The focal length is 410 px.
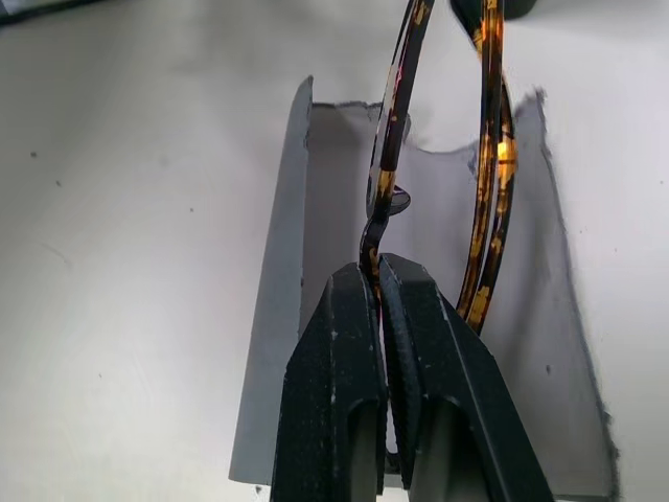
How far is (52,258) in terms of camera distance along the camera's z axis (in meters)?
0.174

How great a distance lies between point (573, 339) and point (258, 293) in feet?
0.431

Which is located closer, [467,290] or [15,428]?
[467,290]

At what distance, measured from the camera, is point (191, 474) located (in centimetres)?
13.9

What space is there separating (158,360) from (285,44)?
19.4 cm

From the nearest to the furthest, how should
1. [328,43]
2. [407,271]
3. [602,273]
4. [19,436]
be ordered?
[407,271] < [19,436] < [602,273] < [328,43]

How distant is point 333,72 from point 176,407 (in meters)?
0.192

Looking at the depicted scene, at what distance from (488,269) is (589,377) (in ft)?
0.328

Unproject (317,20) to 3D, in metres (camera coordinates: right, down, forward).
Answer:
(-0.012, -0.146, 0.261)

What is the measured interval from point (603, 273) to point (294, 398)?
0.177 m

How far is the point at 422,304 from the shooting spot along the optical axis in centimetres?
7.3

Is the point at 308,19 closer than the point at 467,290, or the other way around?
the point at 467,290

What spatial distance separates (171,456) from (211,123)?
0.157 m

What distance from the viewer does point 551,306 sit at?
0.174m

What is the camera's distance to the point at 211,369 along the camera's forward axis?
6.16 inches

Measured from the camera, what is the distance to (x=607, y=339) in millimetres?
169

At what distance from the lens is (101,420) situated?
146mm

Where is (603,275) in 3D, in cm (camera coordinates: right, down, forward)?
(12.1, 1.3, 18.3)

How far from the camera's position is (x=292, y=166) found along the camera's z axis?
20.1 centimetres

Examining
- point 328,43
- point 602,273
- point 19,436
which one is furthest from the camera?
point 328,43

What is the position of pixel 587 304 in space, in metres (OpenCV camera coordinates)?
(0.109, 0.025, 0.176)

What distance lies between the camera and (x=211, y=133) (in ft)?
0.693

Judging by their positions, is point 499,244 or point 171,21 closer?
point 499,244
